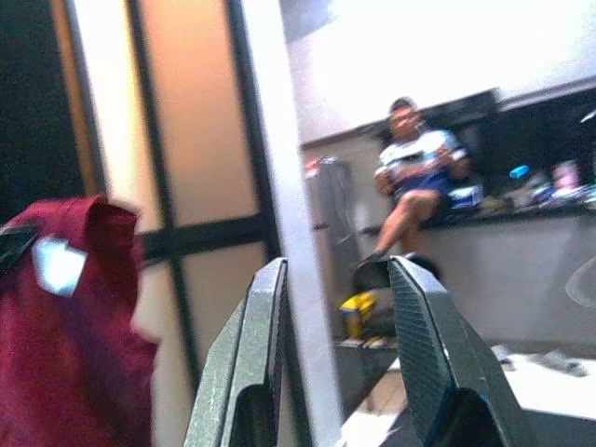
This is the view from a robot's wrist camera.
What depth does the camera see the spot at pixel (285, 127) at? 128.8 cm.
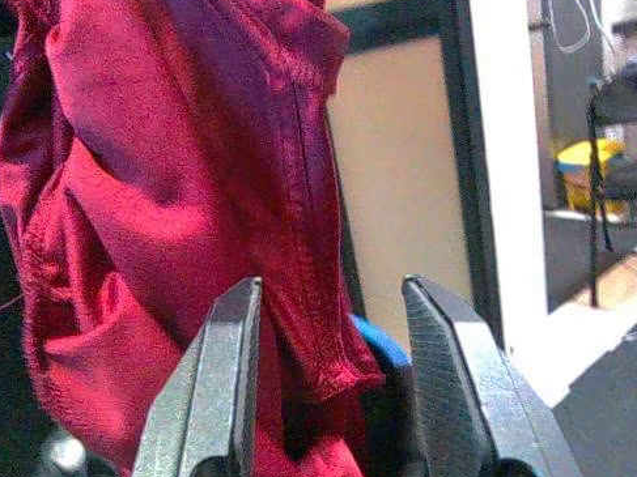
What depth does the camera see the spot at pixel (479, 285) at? 116.7 cm.
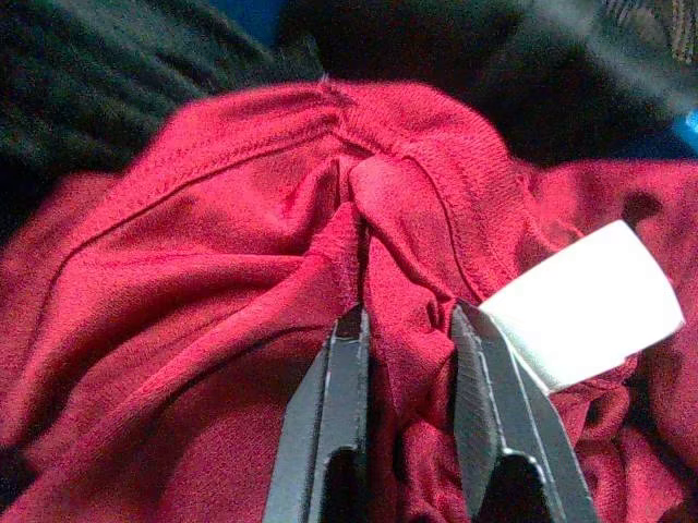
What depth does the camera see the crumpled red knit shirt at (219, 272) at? 9.9 cm.
